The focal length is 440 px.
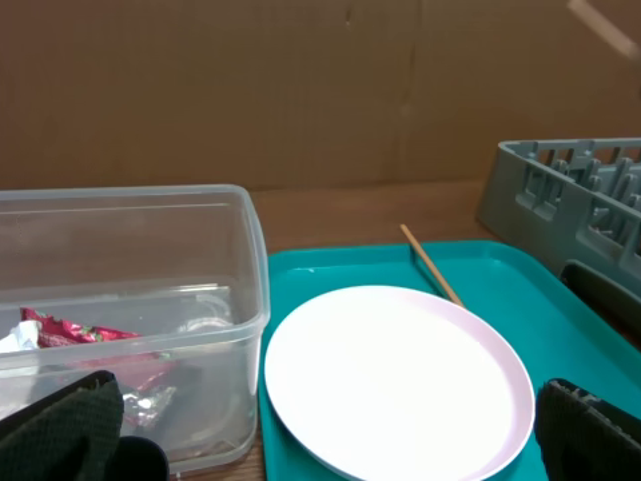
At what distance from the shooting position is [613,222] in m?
0.40

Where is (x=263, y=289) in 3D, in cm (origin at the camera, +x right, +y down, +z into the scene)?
(-3.1, 2.7, 23.8)

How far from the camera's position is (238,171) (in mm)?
605

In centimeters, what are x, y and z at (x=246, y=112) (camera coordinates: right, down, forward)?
(-9.6, -16.6, 56.8)

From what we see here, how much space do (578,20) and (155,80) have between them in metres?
0.60

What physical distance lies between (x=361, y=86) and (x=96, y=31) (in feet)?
1.05

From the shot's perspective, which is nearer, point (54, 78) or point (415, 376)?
point (415, 376)

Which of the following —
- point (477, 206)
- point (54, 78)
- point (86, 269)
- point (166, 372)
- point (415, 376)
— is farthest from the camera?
point (477, 206)

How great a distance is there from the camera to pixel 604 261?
405 millimetres

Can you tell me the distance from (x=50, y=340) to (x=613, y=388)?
398mm

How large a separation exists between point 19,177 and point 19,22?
0.18 metres

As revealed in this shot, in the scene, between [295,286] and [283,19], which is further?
[283,19]

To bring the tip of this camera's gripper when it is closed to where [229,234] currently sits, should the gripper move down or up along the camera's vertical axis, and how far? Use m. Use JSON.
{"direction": "up", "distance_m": 0.039}

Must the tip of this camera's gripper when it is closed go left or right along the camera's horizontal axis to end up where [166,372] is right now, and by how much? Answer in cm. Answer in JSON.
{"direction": "left", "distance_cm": 7.5}

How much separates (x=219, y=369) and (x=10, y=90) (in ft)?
1.54

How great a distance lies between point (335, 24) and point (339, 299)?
1.191 feet

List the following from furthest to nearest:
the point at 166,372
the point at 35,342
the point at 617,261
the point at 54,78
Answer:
the point at 54,78, the point at 617,261, the point at 35,342, the point at 166,372

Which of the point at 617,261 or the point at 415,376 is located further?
the point at 617,261

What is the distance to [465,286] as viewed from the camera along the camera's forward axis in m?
0.43

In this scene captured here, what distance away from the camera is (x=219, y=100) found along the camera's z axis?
1.814ft

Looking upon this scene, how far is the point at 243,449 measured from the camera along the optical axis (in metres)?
0.26

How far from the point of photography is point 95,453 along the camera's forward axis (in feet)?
0.28

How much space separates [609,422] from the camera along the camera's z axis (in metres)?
0.07

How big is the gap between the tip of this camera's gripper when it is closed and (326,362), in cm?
23.7

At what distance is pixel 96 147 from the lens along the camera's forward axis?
54.7 centimetres

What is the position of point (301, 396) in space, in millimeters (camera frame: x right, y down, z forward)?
(-13, 105, 294)

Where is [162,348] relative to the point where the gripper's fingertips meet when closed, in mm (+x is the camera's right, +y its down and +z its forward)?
(-74, 16, 106)
